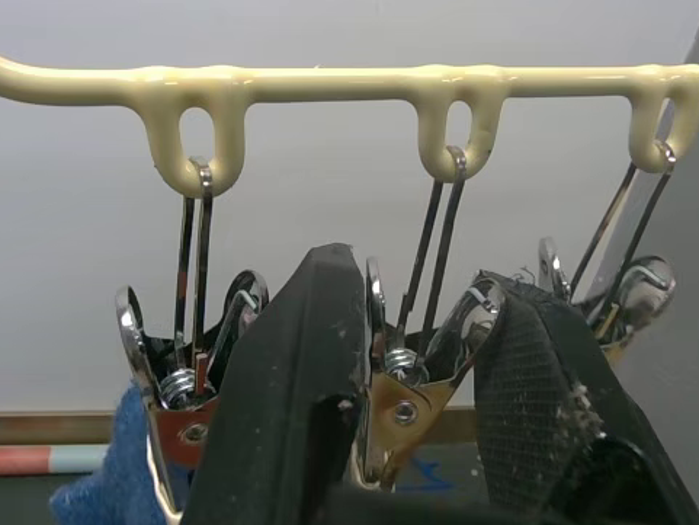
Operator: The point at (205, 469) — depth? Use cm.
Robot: 6.6
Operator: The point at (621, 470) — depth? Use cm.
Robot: 6.3
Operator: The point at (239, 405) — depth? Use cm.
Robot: 6.7
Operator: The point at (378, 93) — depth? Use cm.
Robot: 12.1
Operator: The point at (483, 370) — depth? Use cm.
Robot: 9.5
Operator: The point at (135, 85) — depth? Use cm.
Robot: 11.0
